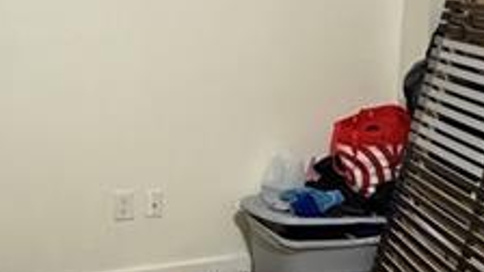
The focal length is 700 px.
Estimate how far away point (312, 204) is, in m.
2.38
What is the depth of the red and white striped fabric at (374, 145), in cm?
247.3
